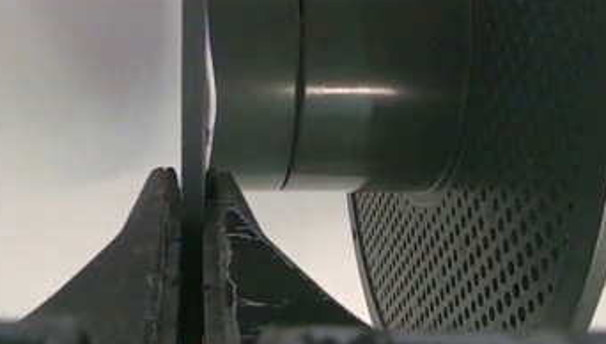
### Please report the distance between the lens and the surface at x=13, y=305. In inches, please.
11.7 inches or so.

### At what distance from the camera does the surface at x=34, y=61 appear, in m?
Roughly 0.295 meters from the viewpoint.

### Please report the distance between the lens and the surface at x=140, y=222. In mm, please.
Close to 113 millimeters.

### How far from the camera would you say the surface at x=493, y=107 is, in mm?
Its depth is about 162 millimeters.

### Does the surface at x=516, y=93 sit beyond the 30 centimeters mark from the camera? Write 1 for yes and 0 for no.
0

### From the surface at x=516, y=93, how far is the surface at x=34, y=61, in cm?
It's about 20.8 centimeters.

